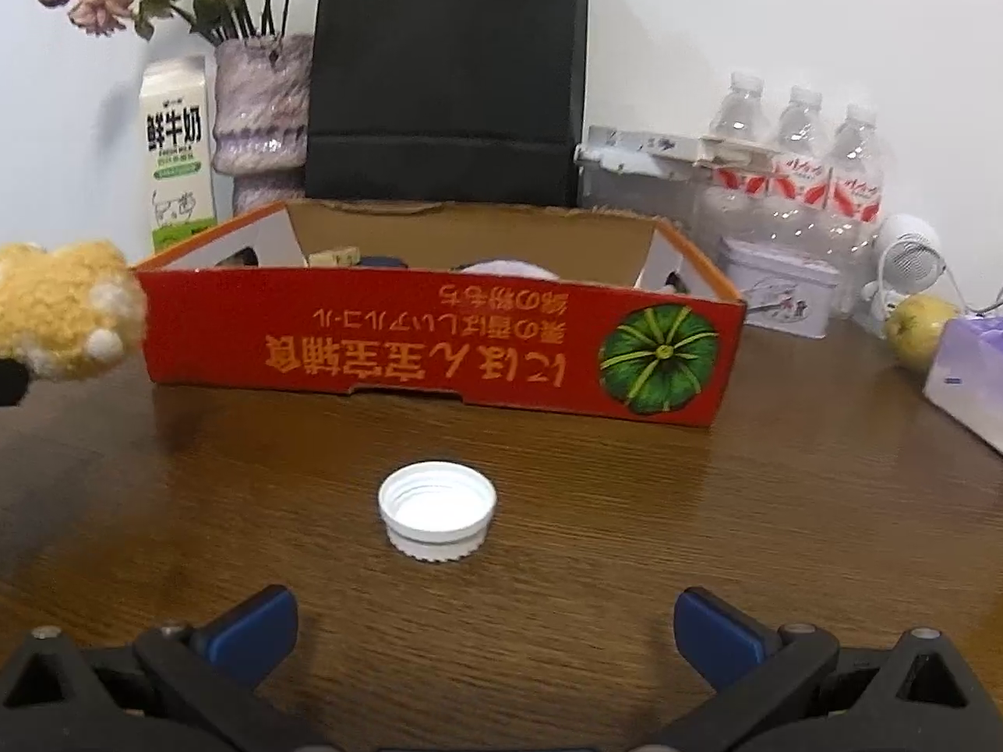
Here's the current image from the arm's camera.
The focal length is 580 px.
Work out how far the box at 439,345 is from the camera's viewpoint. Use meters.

About 0.275 m

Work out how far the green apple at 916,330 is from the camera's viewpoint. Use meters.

About 0.366 m

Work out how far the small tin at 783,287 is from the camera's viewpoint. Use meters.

About 0.422 m

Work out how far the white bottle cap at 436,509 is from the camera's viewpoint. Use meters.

About 0.198 m

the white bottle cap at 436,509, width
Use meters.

About 0.040 m

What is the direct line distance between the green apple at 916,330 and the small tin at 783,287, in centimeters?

About 12.1 cm

